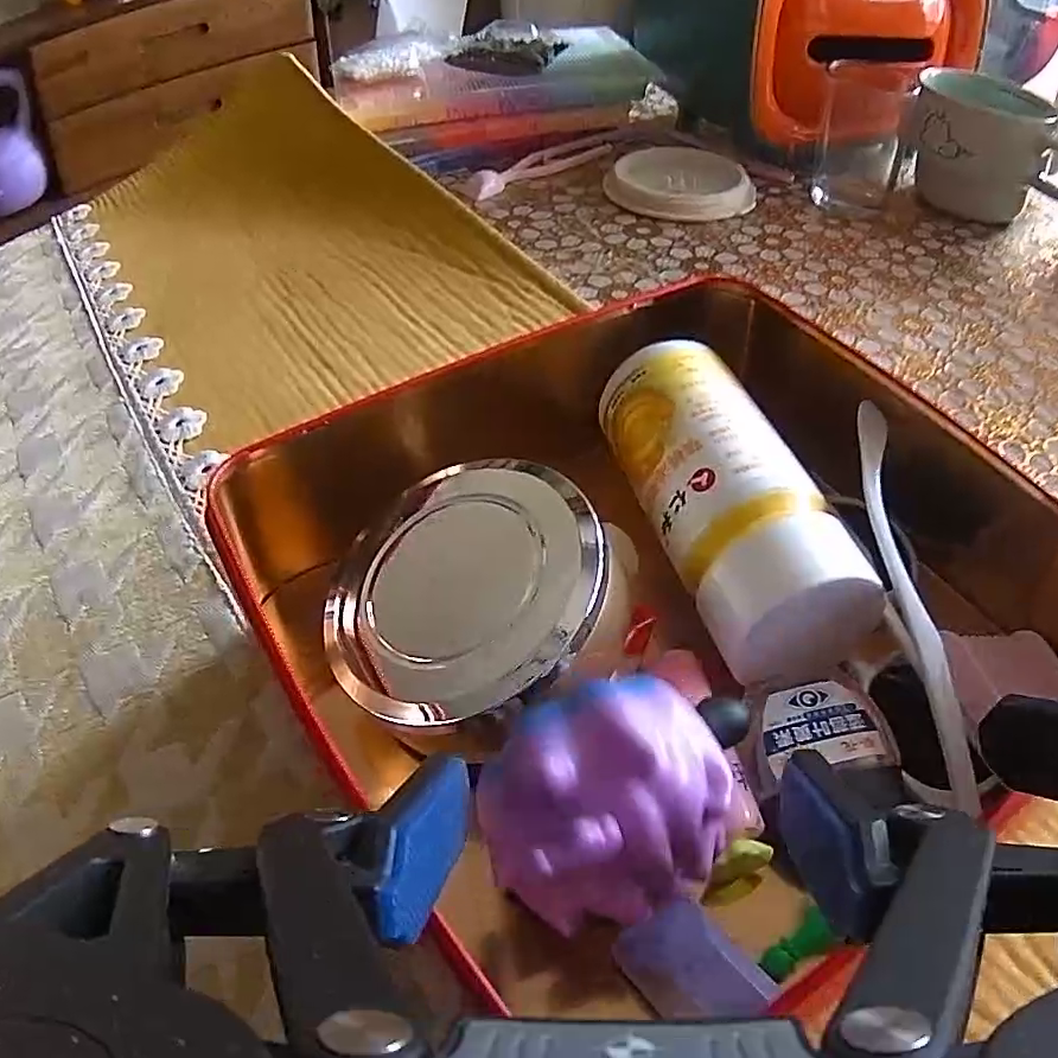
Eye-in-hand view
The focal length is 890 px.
Q1. How wide is the silver-lidded jar where the fingers would close on it? Report lengths in millimetres.
A1. 76 mm

Q2. distance from camera to the white spoon? Report lengths in millimetres.
A2. 210 mm

Q3. What is the true 3D distance from the small bottle at x=819, y=722 to the silver-lidded jar at x=465, y=585? Report lengths in millimetres.
A3. 91 mm

